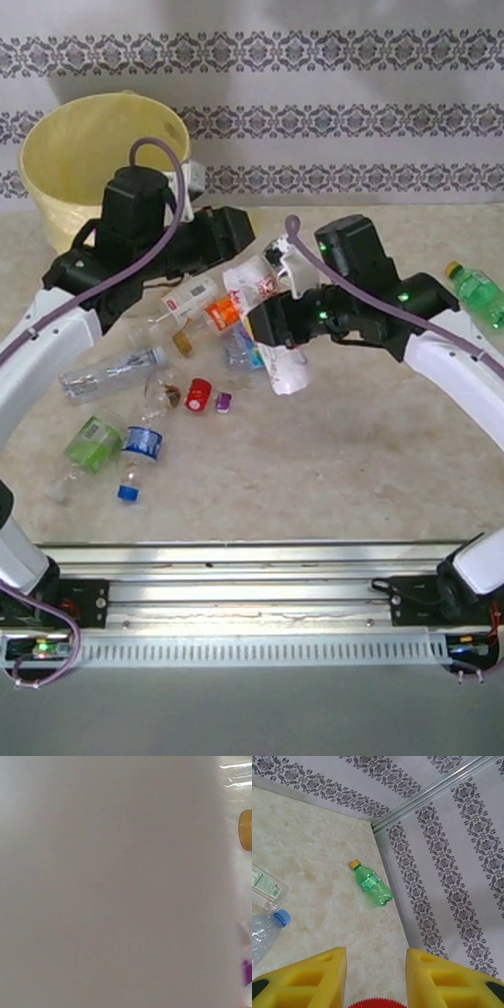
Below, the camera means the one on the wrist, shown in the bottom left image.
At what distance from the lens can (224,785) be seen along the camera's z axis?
39.9 centimetres

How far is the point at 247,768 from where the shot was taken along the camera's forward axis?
0.396 metres

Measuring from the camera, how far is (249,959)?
32.9 centimetres

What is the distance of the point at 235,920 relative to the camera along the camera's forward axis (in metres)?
0.344

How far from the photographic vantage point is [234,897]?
35.3 cm
